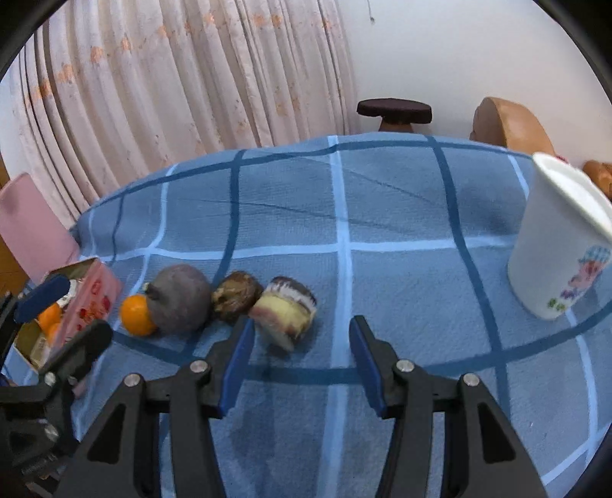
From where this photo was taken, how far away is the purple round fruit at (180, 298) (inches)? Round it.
approx. 5 inches
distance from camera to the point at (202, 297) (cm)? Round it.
approx. 15 centimetres
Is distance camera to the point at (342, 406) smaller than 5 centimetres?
no
